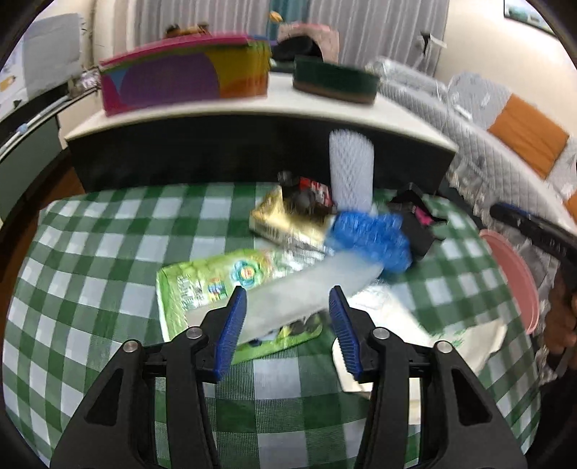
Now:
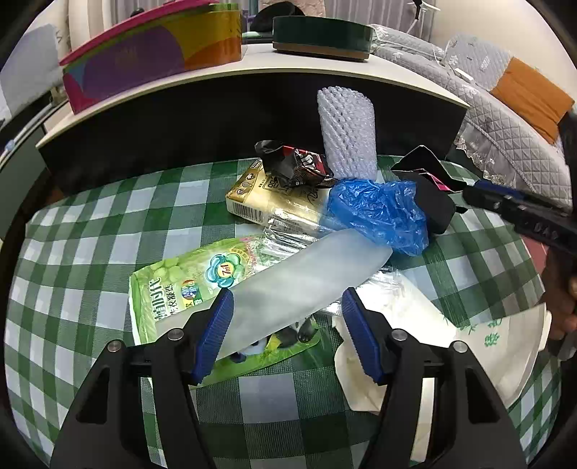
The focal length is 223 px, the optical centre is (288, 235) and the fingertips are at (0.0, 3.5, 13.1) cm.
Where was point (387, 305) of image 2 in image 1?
[376, 308]
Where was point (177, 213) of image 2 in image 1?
[203, 224]
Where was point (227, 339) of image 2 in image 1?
[245, 330]
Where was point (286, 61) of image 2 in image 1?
[305, 103]
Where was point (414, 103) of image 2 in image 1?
[408, 147]
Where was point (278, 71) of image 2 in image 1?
[299, 114]
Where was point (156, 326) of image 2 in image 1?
[184, 315]
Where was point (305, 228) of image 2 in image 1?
[313, 246]
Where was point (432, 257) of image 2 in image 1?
[413, 275]
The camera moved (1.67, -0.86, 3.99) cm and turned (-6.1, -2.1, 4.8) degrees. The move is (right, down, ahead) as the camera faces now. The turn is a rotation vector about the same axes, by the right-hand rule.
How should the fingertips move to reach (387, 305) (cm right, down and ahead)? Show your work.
Match in image 1: (376, 308)
Lens distortion: large, but it has little effect on this depth
With the camera's turn undone = (376, 308) rotated by (6.1, 2.1, -4.8) degrees = (388, 276)
Shift in y = 276 - 305 = -29 px
Pixels from centre = 276 - 235 = 41 px
Depth = (focal length * move down - pixels from centre * move ahead) / shift = (223 * (-0.86) - 41 * 3.99) / (-29) = (-191.78 - 163.59) / (-29) = -355.37 / (-29) = 12.3 cm
Right of the camera: about 6.1 cm
Down from the camera: about 4.3 cm
From the fingertips = (right, down, depth) - fingertips = (6.1, 4.3, 12.3) - (0.0, 3.5, 13.1) = (6.1, 0.8, -0.8) cm
Between the fingers? no
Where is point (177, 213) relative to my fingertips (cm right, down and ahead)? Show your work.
Match in image 1: (203, 224)
Lens distortion: too large to triangulate
Estimated depth: about 17.9 cm
Right of the camera: about -9.9 cm
Down from the camera: about -1.9 cm
From the fingertips = (right, down, depth) - fingertips = (-9.9, -1.9, 17.9) - (0.0, 3.5, 13.1) = (-9.9, -5.4, 4.8) cm
Between the fingers? no
